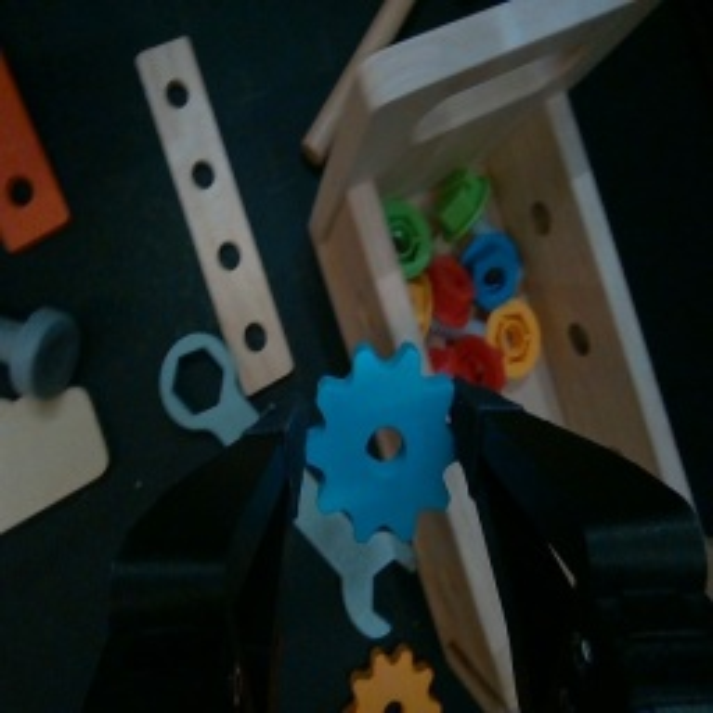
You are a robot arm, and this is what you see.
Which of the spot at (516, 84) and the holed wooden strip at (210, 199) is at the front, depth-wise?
Between the spot at (516, 84) and the holed wooden strip at (210, 199), the one that comes first in depth is the spot at (516, 84).
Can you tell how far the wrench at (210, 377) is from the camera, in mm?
In camera coordinates, the wrench at (210, 377) has a depth of 228 millimeters.
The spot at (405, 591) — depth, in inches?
The camera is separated from the spot at (405, 591) by 9.4 inches.
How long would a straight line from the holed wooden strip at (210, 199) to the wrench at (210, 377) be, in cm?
A string stretched from the holed wooden strip at (210, 199) to the wrench at (210, 377) would measure 7.0 centimeters.
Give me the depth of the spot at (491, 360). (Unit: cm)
Relative to the camera, the spot at (491, 360) sits at a depth of 22.7 centimeters.
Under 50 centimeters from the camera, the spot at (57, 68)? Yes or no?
Yes
